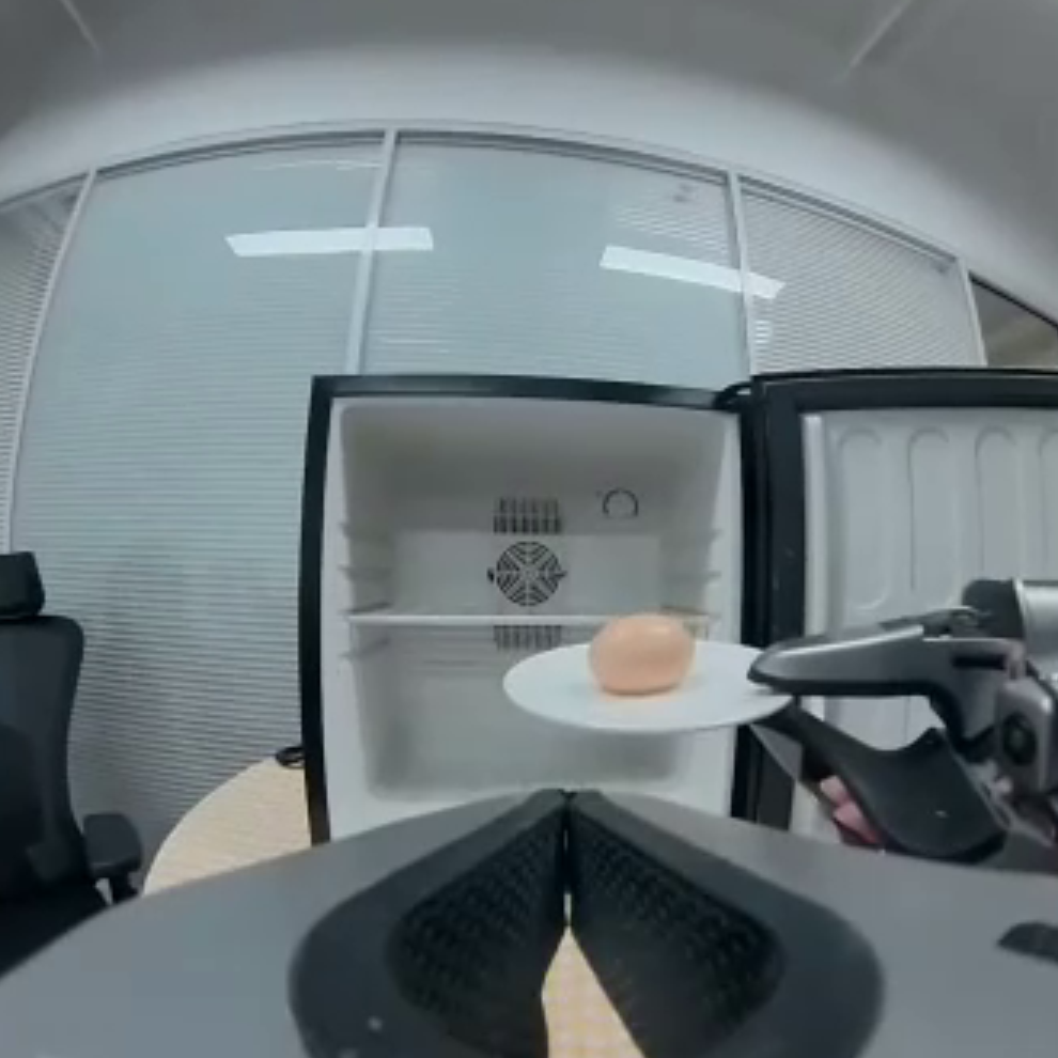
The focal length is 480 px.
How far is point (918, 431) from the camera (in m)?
0.33
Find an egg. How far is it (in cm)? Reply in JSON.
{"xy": [639, 655], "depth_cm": 23.0}
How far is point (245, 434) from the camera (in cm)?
111.4
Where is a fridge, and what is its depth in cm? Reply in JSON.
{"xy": [482, 517], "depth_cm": 61.6}
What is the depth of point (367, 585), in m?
0.49
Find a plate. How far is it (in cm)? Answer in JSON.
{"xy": [553, 684], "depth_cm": 24.3}
